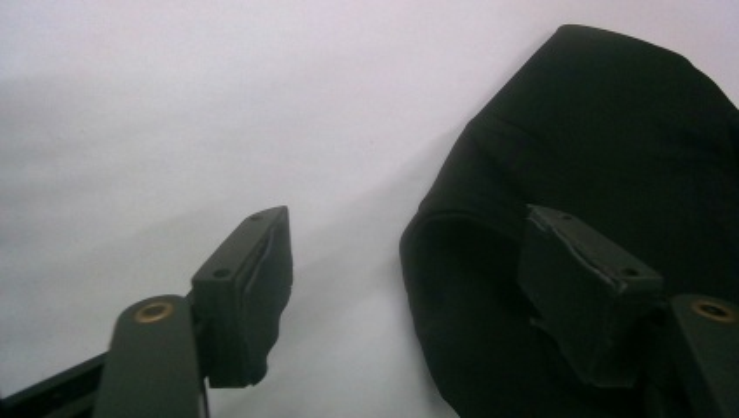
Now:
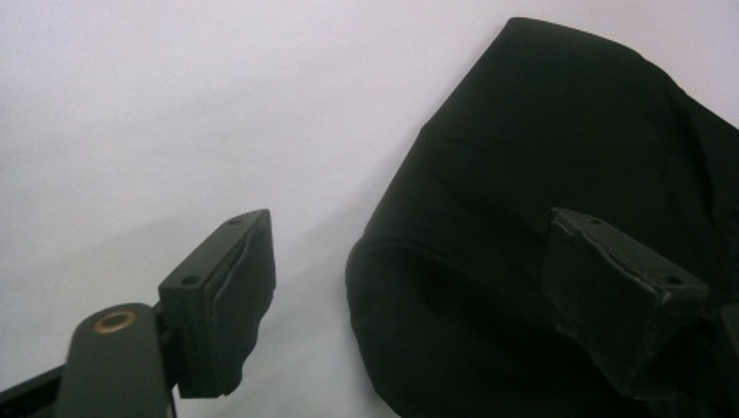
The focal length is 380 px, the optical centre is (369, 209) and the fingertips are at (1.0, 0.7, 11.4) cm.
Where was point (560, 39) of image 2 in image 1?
[609, 45]
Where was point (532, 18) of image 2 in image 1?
[584, 25]
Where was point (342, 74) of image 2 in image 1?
[394, 70]
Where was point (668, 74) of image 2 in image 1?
[713, 80]
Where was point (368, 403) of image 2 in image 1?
[425, 387]
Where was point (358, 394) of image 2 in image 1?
[416, 379]
